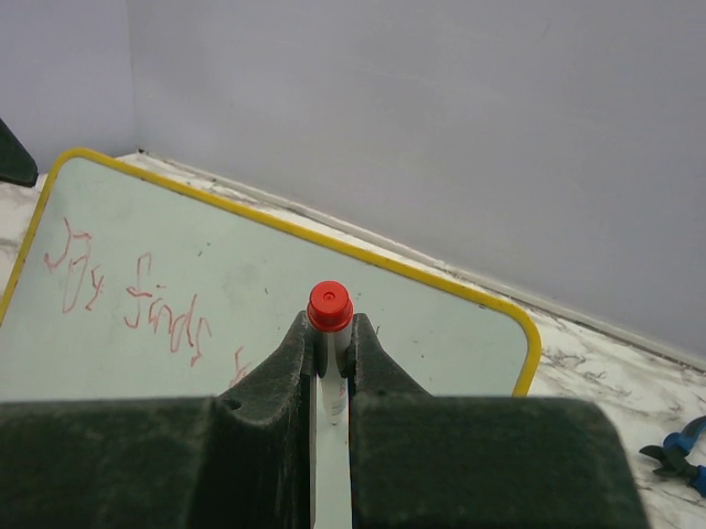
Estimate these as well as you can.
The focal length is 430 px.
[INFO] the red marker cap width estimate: 10 mm
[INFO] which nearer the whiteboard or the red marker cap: the red marker cap
